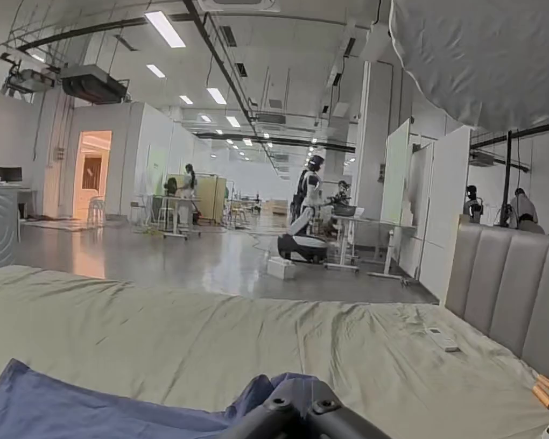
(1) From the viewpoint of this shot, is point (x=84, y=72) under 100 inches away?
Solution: no
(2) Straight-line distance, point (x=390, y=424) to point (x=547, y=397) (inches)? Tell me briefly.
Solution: The distance separating point (x=390, y=424) and point (x=547, y=397) is roughly 14.9 inches.
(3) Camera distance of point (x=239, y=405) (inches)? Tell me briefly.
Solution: The estimated depth of point (x=239, y=405) from the camera is 16.6 inches.
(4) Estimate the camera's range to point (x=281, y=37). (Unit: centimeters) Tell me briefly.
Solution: Point (x=281, y=37) has a depth from the camera of 644.8 centimeters.
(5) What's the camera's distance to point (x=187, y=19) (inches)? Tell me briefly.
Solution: Along the camera's viewing axis, point (x=187, y=19) is 161.7 inches out.
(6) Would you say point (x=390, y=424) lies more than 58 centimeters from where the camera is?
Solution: no
